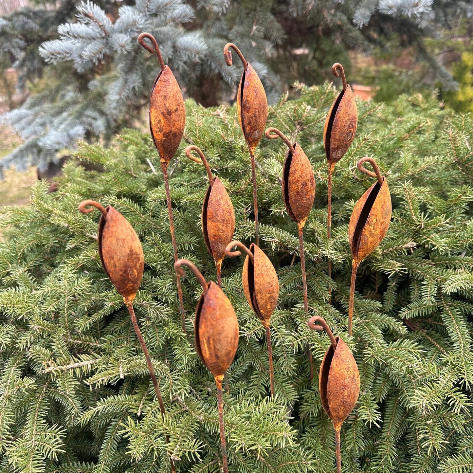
Q: What's the depth to the thin metal stem seen at [173, 241], in mm?
A: Approximately 641 millimetres
